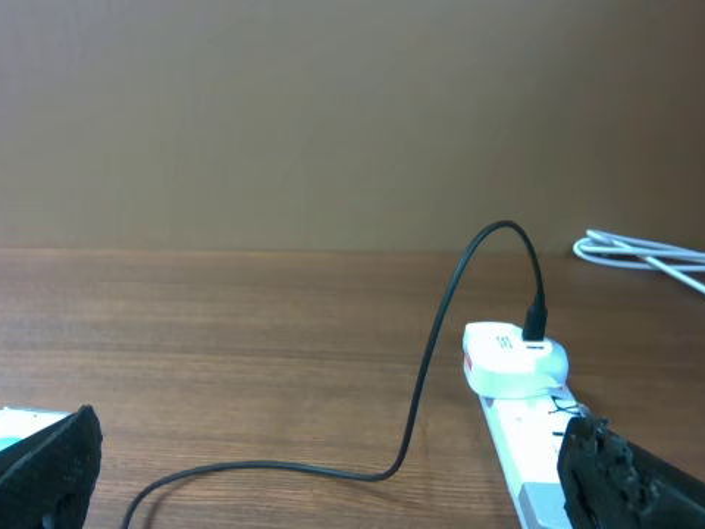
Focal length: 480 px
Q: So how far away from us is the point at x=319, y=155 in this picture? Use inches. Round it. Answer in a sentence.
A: The z-distance from the camera to the point at x=319, y=155 is 24 inches.
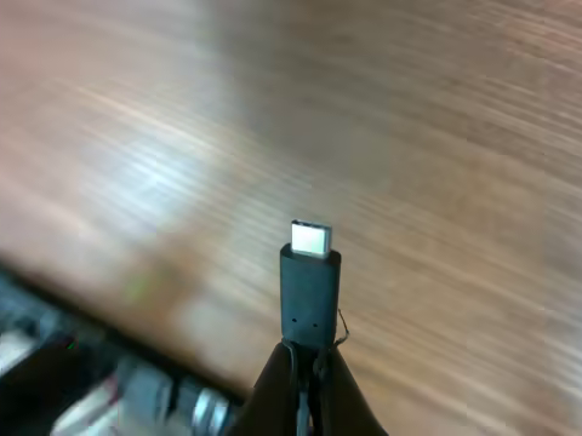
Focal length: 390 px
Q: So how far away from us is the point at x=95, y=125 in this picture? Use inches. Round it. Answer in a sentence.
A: The z-distance from the camera to the point at x=95, y=125 is 12 inches.
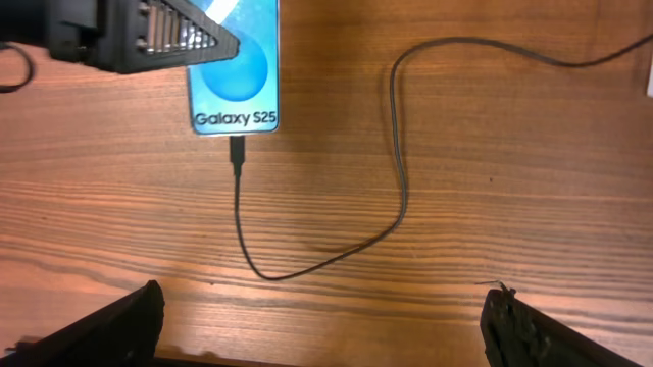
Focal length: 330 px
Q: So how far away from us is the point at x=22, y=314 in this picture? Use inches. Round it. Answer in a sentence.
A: The z-distance from the camera to the point at x=22, y=314 is 18 inches.
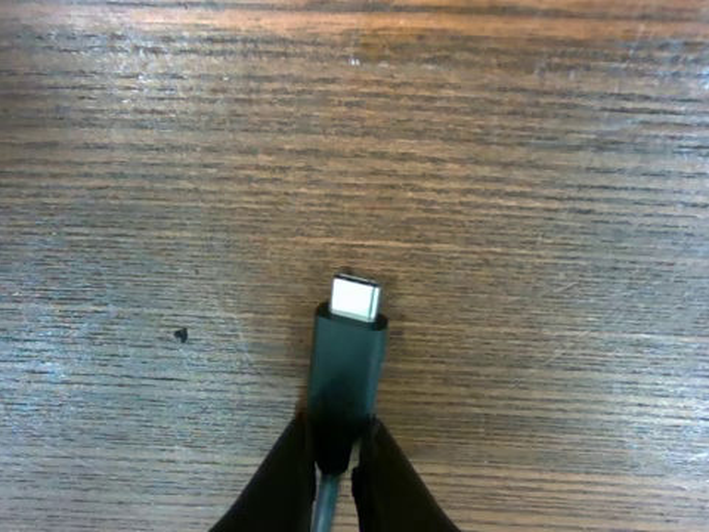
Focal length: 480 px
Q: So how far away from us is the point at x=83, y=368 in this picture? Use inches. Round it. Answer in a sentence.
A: The z-distance from the camera to the point at x=83, y=368 is 4 inches.
